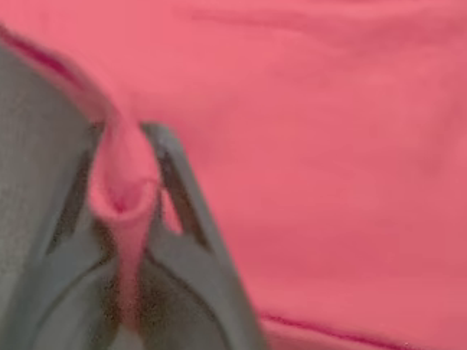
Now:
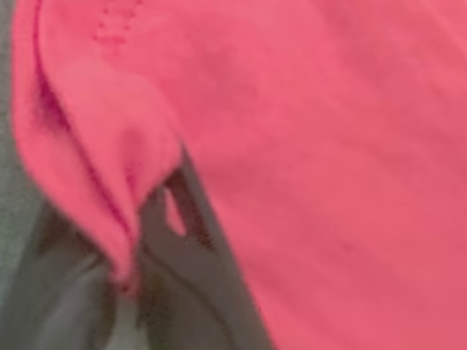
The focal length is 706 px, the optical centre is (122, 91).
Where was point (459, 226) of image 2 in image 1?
[233, 109]
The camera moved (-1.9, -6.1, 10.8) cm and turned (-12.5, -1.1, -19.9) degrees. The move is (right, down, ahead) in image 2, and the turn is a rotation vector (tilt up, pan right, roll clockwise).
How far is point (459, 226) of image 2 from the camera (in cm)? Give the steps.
Same point in image 1: (233, 109)
Lens distortion: small
Corrected for the turn = (233, 109) rotated by (12.5, 1.1, 19.9) degrees = (262, -4)
Shift in y = -4 − 226 = -230 px
Pixels from centre = -4 − 91 = -95 px
Depth = (focal length × move down − pixels from centre × move ahead) / shift = (706 × (-6.1) − (-95) × 10.8) / (-230) = (-4306.6 − (-1026)) / (-230) = -3280.6 / (-230) = 14.3 cm
